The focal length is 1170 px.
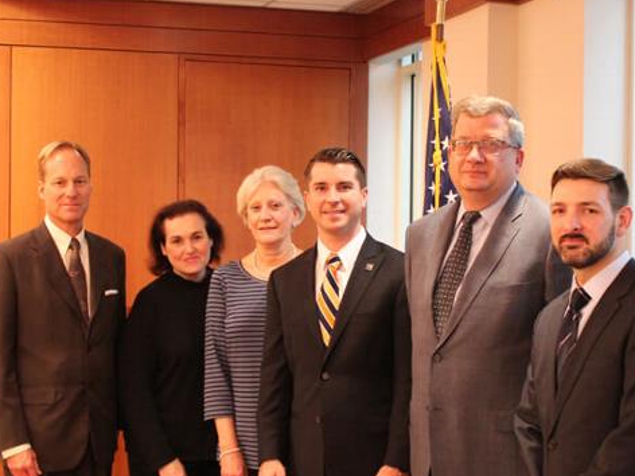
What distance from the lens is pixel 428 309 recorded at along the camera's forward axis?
3.01m

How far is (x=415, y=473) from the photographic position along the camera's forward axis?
3070 mm

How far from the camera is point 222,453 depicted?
3647 millimetres

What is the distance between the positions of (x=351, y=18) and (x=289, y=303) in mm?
4444

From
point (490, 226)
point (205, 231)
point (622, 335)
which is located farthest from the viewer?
point (205, 231)

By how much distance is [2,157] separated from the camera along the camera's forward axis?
686cm

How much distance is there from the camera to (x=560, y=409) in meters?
2.60

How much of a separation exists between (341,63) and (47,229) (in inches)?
155

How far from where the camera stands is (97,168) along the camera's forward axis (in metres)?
7.05

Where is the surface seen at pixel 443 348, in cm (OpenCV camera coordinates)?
(32, 28, 295)

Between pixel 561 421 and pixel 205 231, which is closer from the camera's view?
pixel 561 421

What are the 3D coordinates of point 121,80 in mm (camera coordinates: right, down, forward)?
(-1181, -953, 7101)

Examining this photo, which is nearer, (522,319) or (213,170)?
(522,319)

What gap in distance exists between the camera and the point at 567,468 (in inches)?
102

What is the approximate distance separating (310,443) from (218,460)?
0.67m

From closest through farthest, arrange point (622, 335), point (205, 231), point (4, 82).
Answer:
point (622, 335)
point (205, 231)
point (4, 82)

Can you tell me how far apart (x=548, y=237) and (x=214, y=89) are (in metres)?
4.60

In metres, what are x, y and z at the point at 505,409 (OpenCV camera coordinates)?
(0.47, 0.43, 2.90)

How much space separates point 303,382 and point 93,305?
3.00 feet

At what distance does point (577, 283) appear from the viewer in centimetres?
265

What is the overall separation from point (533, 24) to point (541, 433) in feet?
10.5

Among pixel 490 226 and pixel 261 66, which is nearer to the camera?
pixel 490 226

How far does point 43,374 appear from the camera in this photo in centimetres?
380
